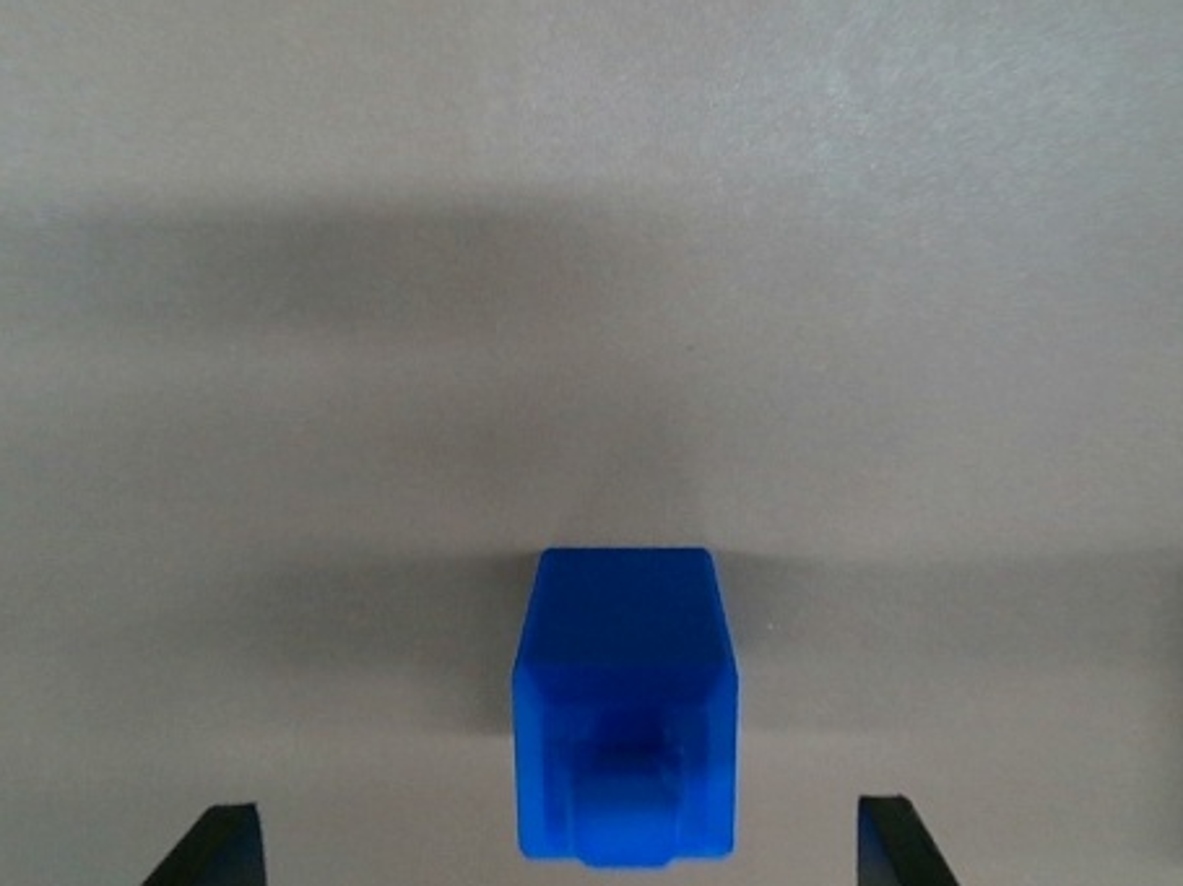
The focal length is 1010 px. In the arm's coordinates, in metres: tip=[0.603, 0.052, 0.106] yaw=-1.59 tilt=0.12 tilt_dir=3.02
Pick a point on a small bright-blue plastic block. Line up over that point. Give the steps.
Small bright-blue plastic block: at (625, 679)
Spot straight below the gripper: (590, 635)
Offset right in the picture ≈ 0.007 m
Offset up in the picture ≈ -0.005 m
Picture right, in the arm's axes = (cos(yaw), sin(yaw)) = (cos(-1.59), sin(-1.59)) = (-0.019, -1.000)
Picture up, in the arm's axes = (-sin(yaw), cos(yaw)) = (1.000, -0.019)
Move = offset right × picture right + offset up × picture up = 0.007 × (-0.019, -1.000) + (-0.005) × (1.000, -0.019) = (-0.005, -0.007) m
Target = tip + move = (0.603, 0.052) + (-0.005, -0.007) = (0.598, 0.045) m
Distance to move = √((-0.005)² + (-0.007)²) = 0.009 m
Lined up already (within 0.02 m)? 0.009 < 0.02, so yes
